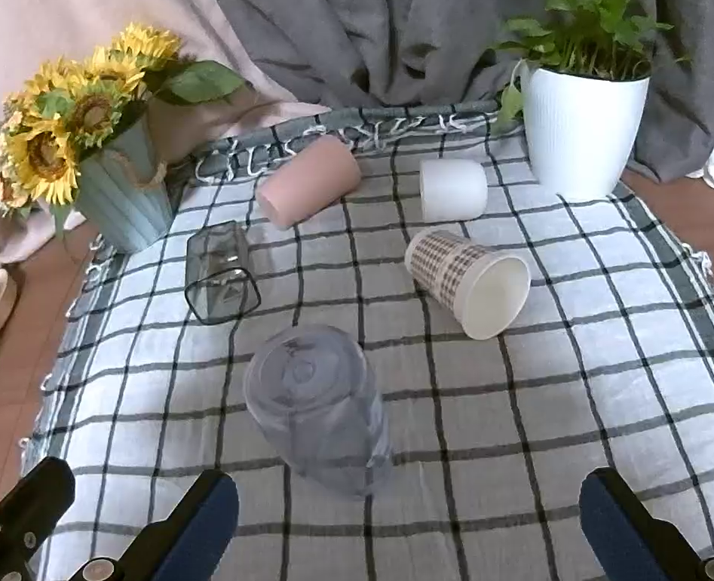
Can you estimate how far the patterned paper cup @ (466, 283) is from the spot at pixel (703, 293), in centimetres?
The distance is about 24.1 centimetres.
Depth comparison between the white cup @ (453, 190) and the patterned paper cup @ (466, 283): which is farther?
It would be the white cup.
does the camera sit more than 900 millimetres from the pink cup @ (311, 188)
no
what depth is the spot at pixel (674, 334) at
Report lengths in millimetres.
About 330 millimetres.
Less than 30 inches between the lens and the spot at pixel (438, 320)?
yes
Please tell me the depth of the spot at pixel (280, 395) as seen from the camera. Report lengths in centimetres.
The spot at pixel (280, 395) sits about 22.2 centimetres away.
